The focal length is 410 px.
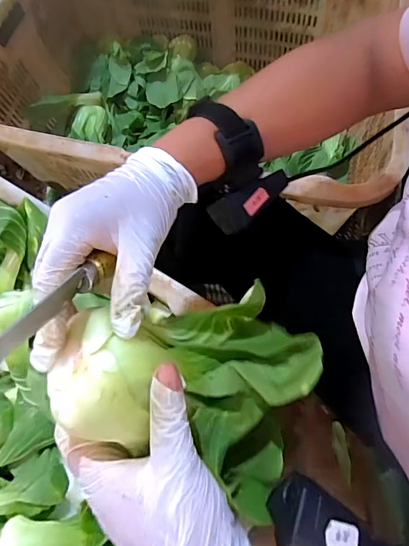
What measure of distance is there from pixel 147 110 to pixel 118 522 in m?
0.73

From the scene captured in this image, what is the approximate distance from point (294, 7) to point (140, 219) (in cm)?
69.6

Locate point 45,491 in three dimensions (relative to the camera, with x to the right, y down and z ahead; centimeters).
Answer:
(-13.8, 17.5, 43.4)

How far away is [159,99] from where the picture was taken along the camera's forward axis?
2.624ft

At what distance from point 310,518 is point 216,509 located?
0.06 metres

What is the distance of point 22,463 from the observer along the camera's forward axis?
1.464ft

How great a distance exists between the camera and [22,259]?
0.51 meters

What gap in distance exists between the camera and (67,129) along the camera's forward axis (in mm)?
812

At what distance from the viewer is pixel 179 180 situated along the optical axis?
0.939 feet

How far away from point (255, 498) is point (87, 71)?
2.793 ft

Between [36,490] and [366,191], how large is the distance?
0.44m

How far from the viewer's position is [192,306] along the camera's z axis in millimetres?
455

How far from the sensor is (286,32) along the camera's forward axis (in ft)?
2.53

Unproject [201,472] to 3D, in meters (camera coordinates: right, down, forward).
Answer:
(-0.001, 0.100, 0.265)

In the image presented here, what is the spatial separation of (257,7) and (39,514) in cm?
82.7

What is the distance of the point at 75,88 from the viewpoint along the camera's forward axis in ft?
2.81

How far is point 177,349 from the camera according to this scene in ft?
0.98

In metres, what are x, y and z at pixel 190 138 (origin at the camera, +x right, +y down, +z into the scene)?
(-0.010, -0.103, 0.291)
